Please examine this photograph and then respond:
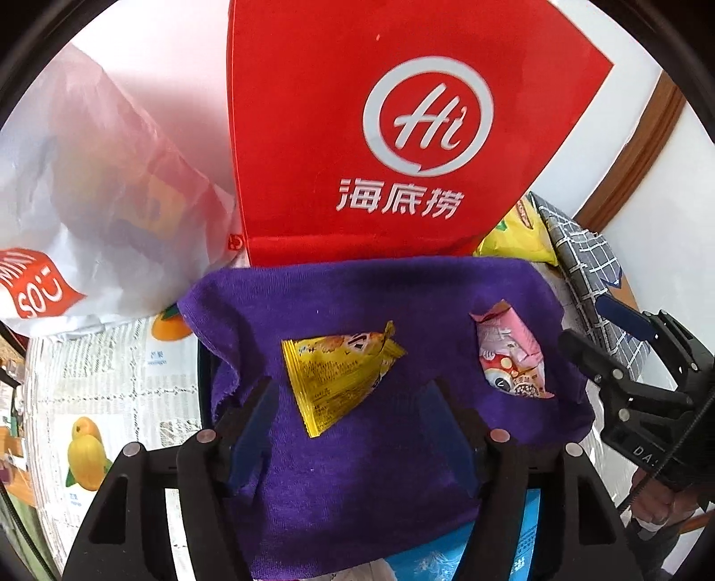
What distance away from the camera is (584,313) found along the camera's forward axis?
29.2 centimetres

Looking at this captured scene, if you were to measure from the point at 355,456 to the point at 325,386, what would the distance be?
0.185 feet

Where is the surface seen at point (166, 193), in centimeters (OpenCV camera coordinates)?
(-12.0, -7.5, 13.5)

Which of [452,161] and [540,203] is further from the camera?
[540,203]

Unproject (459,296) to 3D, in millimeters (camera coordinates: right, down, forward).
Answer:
(104, -13, 254)

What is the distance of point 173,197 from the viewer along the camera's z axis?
5.58 inches

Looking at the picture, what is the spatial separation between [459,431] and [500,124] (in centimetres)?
17.5

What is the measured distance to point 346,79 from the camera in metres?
0.098

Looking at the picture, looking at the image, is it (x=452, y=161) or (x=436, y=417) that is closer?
(x=436, y=417)

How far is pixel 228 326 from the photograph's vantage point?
17.6cm

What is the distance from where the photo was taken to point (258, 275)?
7.43 inches

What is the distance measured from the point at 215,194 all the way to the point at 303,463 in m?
0.221

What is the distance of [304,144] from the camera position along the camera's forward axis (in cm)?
12.9

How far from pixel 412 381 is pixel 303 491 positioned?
0.117 m

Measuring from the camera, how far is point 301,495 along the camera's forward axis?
15.1 centimetres

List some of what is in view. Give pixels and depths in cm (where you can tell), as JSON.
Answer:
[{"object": "pink snack packet", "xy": [510, 352], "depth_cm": 19.5}, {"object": "white plastic bag", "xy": [89, 201]}, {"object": "purple towel", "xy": [357, 303], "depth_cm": 22.7}, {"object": "yellow triangular snack packet", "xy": [340, 379], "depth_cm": 16.2}, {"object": "fruit-printed table cover", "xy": [89, 402]}]

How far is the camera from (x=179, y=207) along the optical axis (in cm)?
14.9

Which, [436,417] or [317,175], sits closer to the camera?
[436,417]
